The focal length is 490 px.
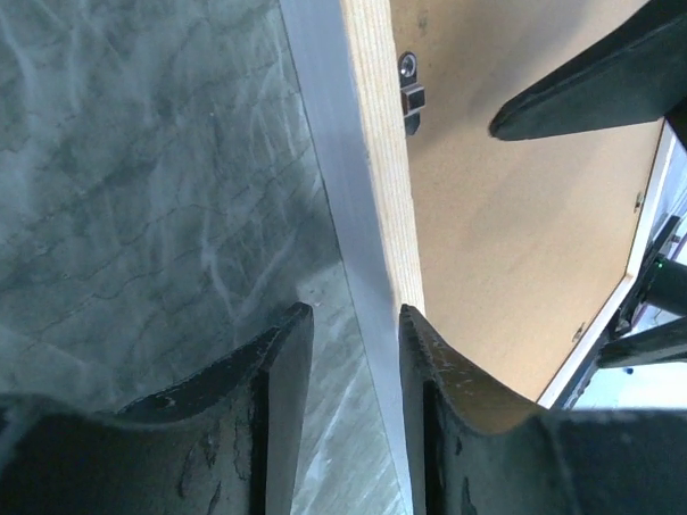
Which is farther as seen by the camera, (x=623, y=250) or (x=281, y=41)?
(x=623, y=250)

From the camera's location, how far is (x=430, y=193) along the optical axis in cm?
16.8

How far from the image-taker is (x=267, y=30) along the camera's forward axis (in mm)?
112

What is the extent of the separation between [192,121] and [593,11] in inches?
7.39

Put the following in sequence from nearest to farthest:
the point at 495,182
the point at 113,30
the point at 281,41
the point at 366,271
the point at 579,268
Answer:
the point at 113,30 < the point at 281,41 < the point at 366,271 < the point at 495,182 < the point at 579,268

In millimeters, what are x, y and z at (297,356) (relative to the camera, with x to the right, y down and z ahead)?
(-11, 24, 118)

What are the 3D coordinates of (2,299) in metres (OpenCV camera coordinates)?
(-0.063, 0.008, 0.094)

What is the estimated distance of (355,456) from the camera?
22.1 centimetres

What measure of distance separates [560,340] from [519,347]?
0.09 m

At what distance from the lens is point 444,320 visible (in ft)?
0.70

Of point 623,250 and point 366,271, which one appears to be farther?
point 623,250

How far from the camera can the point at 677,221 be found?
0.64 metres

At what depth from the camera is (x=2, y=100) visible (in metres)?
0.08

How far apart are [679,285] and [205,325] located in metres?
0.62

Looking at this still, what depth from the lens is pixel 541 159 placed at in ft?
0.75

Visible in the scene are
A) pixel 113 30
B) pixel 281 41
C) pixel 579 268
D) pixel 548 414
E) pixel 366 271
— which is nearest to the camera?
pixel 548 414

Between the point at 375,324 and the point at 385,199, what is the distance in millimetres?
57

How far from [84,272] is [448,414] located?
7.8cm

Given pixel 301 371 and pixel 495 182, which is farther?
pixel 495 182

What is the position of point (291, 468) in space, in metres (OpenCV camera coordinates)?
(-0.011, 0.047, 0.110)

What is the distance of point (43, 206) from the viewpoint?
0.09 m

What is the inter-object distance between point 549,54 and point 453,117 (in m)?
0.07

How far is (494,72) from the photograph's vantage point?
16.7 cm
